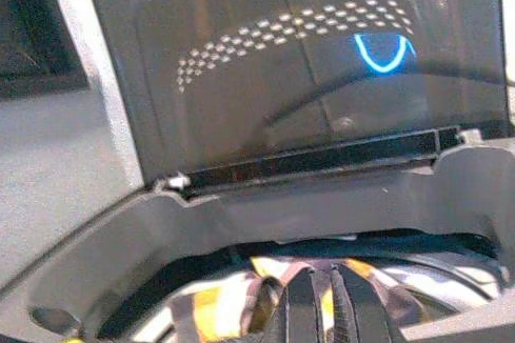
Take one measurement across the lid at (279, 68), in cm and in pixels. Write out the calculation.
Physical size ≈ 41.5 cm
Edge pixels: (119, 79), (502, 54)
Apparent size = √((502 − 119)² + (79 − 54)²) = 384 px
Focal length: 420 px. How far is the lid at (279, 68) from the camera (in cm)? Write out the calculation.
Depth = focal length × physical size ÷ apparent size = 420 × 41.5 ÷ 384 = 45.4 cm
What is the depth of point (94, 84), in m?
0.679
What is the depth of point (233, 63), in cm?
47.5
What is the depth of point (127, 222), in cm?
48.9
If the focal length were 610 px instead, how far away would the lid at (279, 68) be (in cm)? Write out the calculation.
Depth = focal length × physical size ÷ apparent size = 610 × 41.5 ÷ 384 = 65.9 cm
